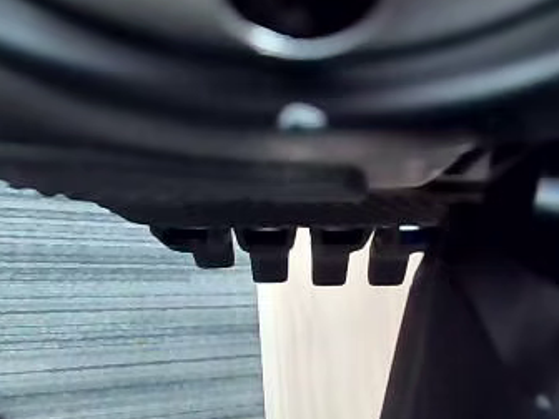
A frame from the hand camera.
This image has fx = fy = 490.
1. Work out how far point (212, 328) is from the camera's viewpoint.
56.6 cm
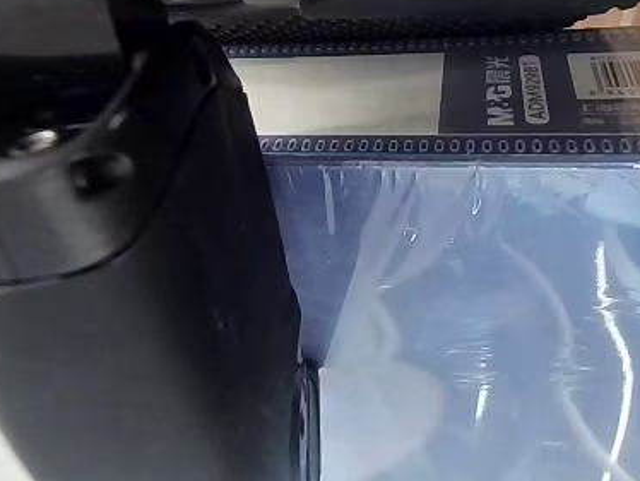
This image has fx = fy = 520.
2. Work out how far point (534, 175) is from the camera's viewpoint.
8.3 cm
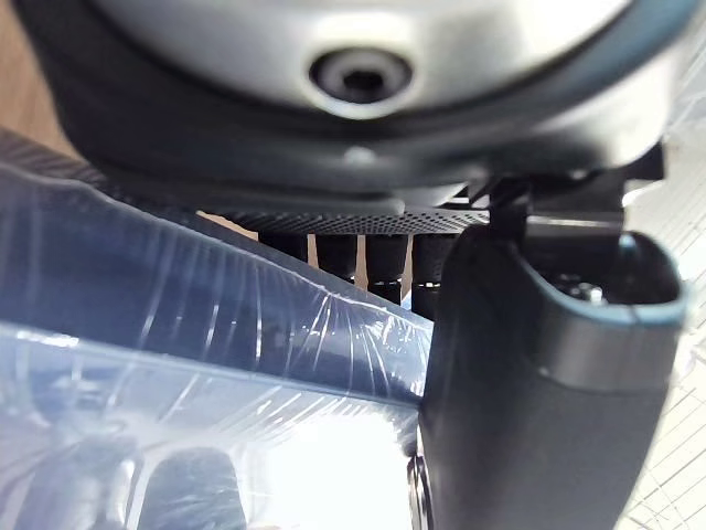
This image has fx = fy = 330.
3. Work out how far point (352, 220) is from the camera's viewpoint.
9.6 cm
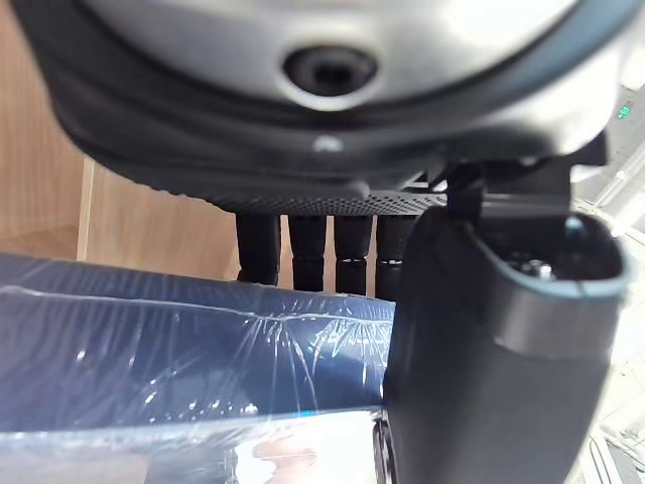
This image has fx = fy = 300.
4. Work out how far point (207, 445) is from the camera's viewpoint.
7.2 cm
